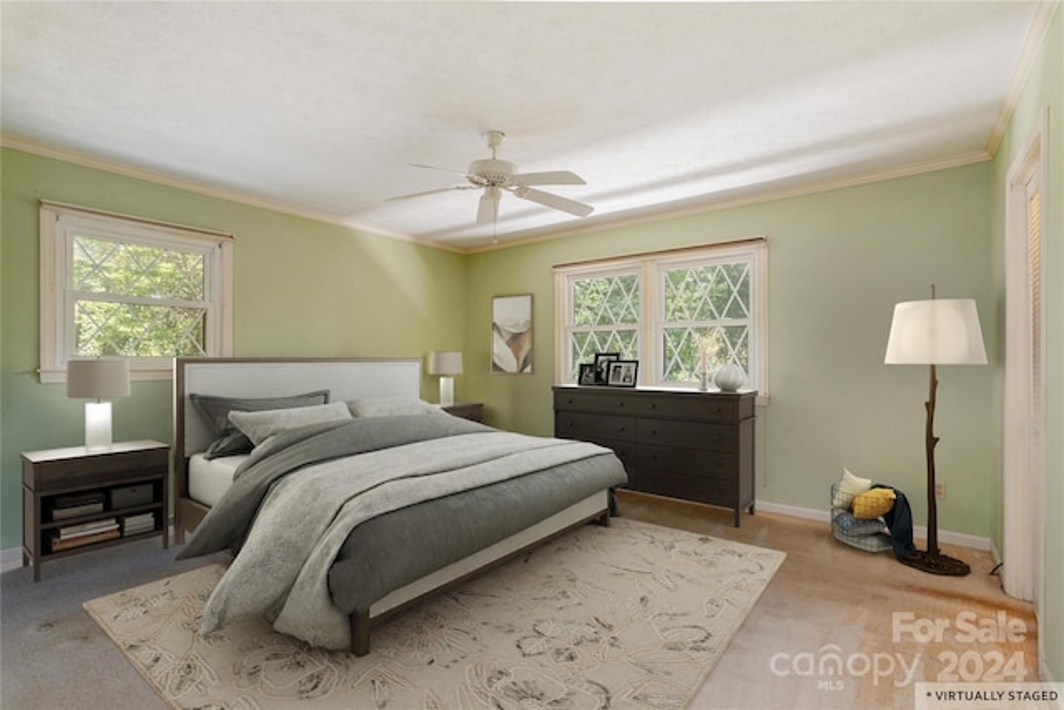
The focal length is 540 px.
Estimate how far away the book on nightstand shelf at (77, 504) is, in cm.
308.6
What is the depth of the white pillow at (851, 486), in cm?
351.8
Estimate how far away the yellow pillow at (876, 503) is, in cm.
334.0
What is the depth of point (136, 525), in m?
3.287
